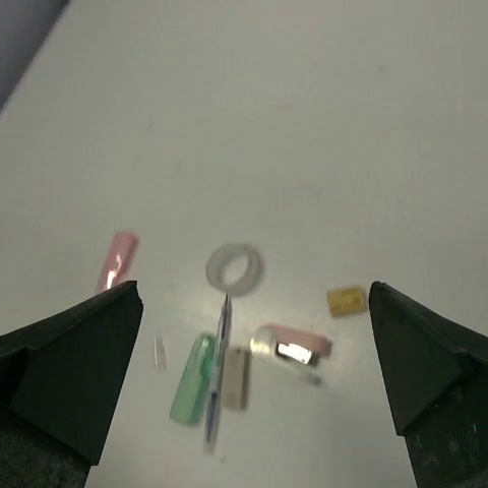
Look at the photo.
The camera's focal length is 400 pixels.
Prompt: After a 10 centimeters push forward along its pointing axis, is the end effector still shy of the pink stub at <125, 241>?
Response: Yes

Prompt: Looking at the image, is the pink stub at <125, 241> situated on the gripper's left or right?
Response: Left

